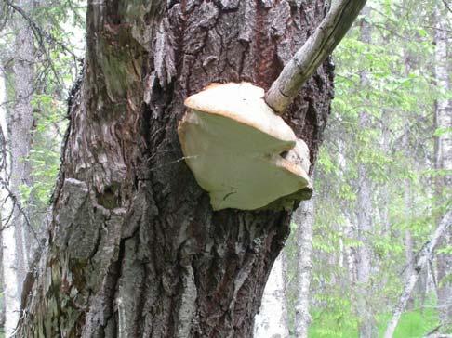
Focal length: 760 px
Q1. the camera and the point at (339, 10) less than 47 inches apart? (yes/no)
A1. Yes

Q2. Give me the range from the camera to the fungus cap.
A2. Approximately 38.2 inches

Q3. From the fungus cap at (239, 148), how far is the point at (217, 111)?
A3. Approximately 2.2 inches

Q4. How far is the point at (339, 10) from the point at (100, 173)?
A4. Approximately 14.4 inches

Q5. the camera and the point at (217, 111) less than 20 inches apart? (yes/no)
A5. No

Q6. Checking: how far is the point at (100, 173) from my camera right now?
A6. Approximately 38.5 inches

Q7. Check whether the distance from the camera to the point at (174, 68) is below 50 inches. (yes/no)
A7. Yes

